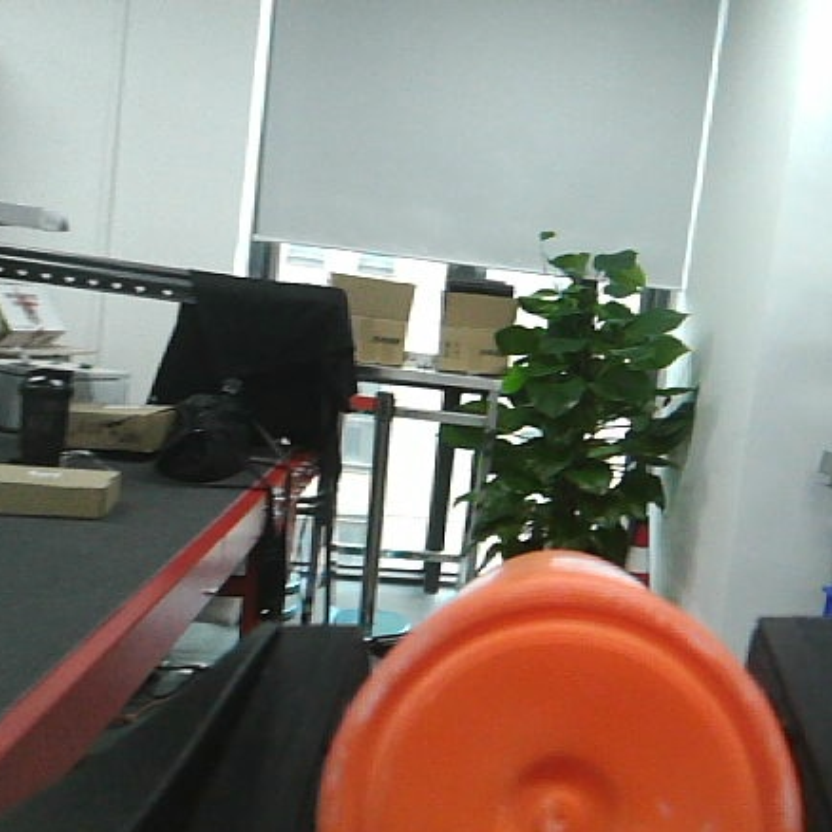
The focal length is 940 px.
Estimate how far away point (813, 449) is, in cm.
278.5
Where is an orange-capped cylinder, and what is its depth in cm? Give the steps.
Location: (561, 787)
Opposite edges: (337, 731), (781, 731)
Size in the image = 781 - 337 = 444 px
Real size: about 4.1 cm
Depth = focal length * real size / size in the image = 940 * 4.1 / 444 = 8.7 cm
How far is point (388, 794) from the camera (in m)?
0.084
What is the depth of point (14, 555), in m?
1.054
